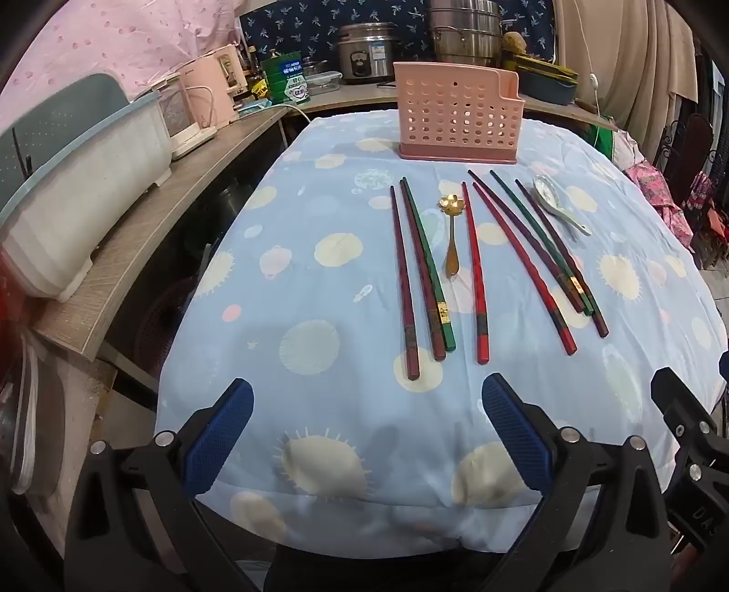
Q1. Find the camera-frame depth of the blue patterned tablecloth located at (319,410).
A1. 0.173 m or so.

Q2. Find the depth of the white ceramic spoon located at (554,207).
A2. 0.264 m or so.

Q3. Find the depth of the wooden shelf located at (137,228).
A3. 0.295 m or so.

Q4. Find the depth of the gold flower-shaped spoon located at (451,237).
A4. 0.260 m or so.

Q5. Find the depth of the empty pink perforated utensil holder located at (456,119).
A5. 0.313 m or so.

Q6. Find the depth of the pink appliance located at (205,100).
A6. 0.521 m or so.

